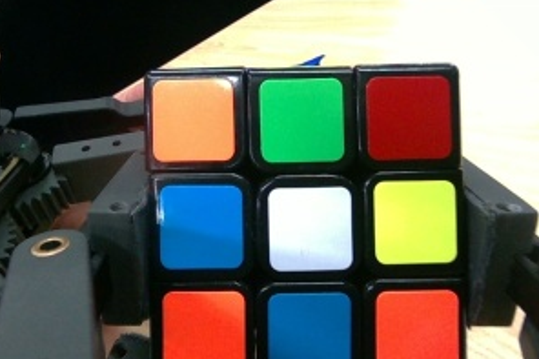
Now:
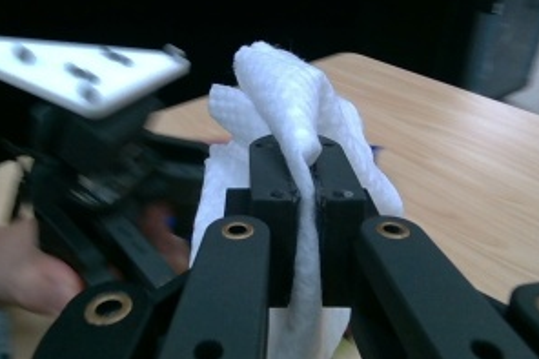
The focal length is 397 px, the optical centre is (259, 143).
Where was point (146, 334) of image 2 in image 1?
on the gripper
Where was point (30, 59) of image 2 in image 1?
moved
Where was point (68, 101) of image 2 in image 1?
moved
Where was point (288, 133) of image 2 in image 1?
moved
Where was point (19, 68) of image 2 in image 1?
moved
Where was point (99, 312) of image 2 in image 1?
on the gripper
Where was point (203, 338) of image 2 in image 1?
on the gripper
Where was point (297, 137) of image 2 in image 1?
moved
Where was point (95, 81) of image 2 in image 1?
moved
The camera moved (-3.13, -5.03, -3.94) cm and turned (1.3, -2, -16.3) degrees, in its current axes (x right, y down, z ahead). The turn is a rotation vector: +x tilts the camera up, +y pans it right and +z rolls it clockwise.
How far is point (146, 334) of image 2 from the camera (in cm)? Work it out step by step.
Same point in image 1: it moves with the camera, so can't triangulate
Depth ≈ 5.2 cm
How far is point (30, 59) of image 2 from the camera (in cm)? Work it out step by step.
Same point in image 1: it moved, so can't triangulate
Depth ≈ 14.7 cm
